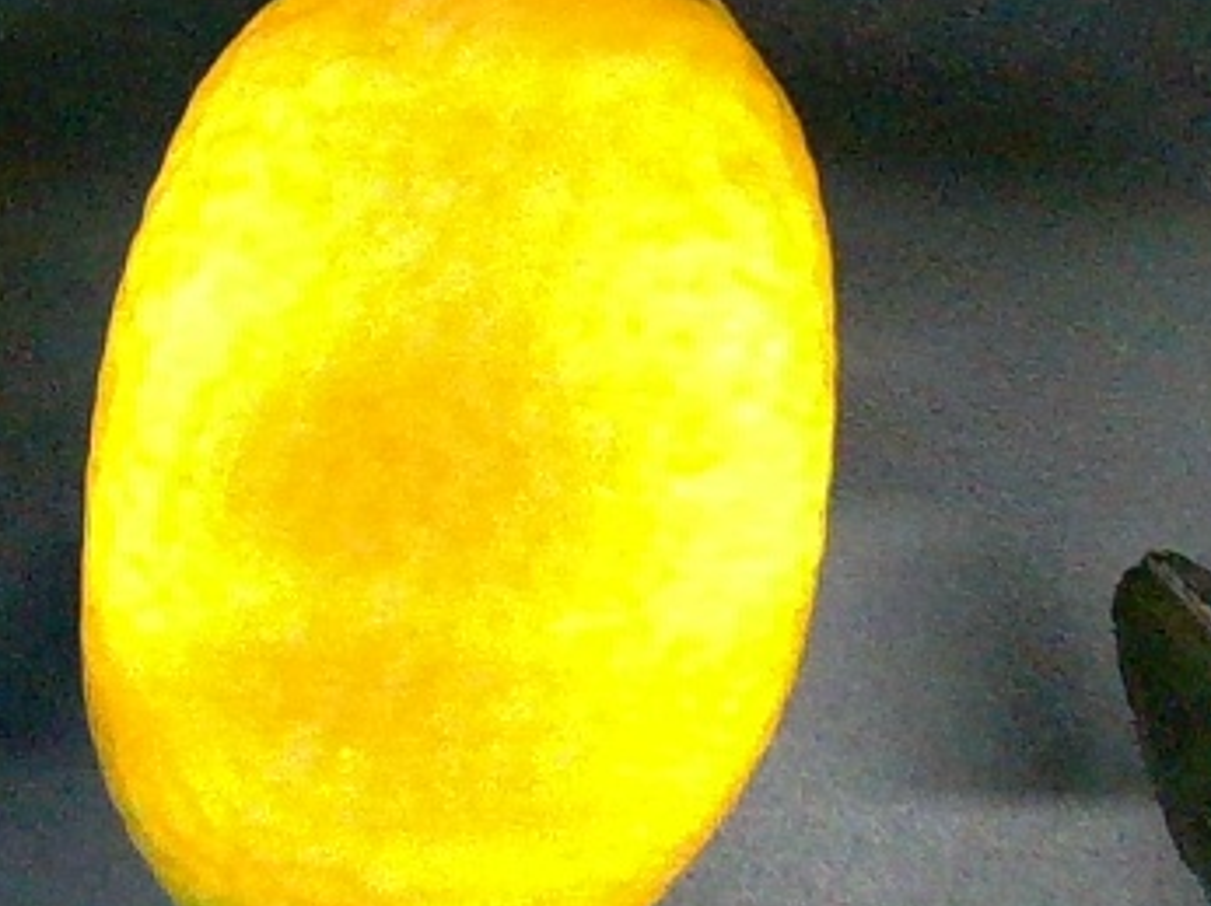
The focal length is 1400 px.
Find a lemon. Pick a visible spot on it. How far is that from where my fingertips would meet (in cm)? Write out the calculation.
Where the fingertips would meet: pixel (533, 603), depth ≈ 10.0 cm
Lemon: pixel (460, 449), depth ≈ 8.0 cm
Ahead = object depth − fingertip depth = 8.0 − 10.0 = -2.0 cm
Right of the fingertips ≈ -0.6 cm
Down from the fingertips ≈ -1.3 cm
Straight-line distance = √(ahead² + right² + down²) = √((-2.0)² + (-0.6)² + (-1.3)²) = 2.5 cm
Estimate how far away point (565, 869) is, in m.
0.083
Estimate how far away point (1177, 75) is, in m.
0.126
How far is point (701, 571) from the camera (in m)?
0.081
